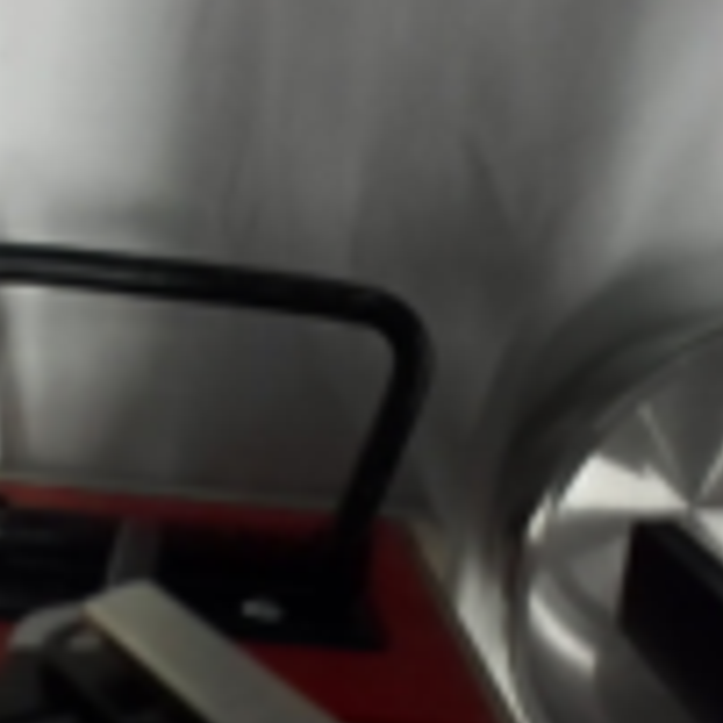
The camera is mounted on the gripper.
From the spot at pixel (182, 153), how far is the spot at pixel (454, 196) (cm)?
The Euclidean distance from the spot at pixel (182, 153) to the spot at pixel (454, 196) measures 6.8cm.
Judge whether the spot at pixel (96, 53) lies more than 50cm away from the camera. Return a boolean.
False
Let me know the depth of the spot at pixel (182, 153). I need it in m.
In camera coordinates, the spot at pixel (182, 153) has a depth of 0.210m.
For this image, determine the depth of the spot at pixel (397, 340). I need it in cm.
The distance between the lens and the spot at pixel (397, 340) is 16.7cm.
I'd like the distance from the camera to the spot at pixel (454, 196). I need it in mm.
The spot at pixel (454, 196) lies at roughly 223mm from the camera.
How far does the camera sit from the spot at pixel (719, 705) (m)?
The spot at pixel (719, 705) has a depth from the camera of 0.128m.
